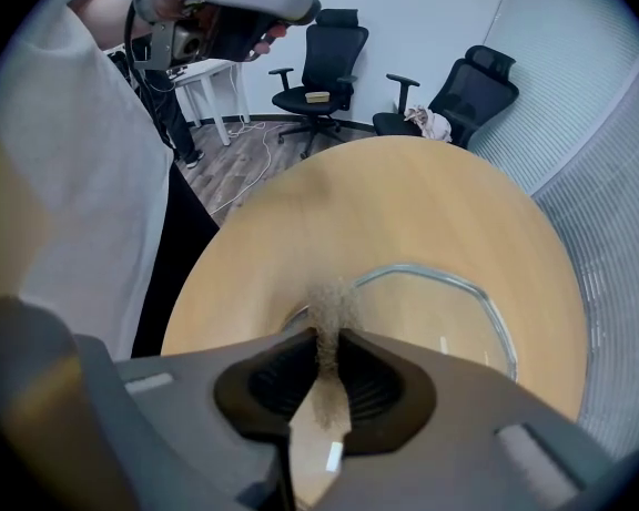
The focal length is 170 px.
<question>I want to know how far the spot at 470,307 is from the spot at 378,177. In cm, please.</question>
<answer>21.4 cm</answer>
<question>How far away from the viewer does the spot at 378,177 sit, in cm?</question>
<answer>22.3 cm</answer>
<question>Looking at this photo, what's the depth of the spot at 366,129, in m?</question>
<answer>1.460 m</answer>
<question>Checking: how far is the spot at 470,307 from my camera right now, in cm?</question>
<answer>15.2 cm</answer>
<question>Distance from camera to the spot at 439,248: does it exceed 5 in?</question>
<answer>yes</answer>
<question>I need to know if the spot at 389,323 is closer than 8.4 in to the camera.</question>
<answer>yes</answer>
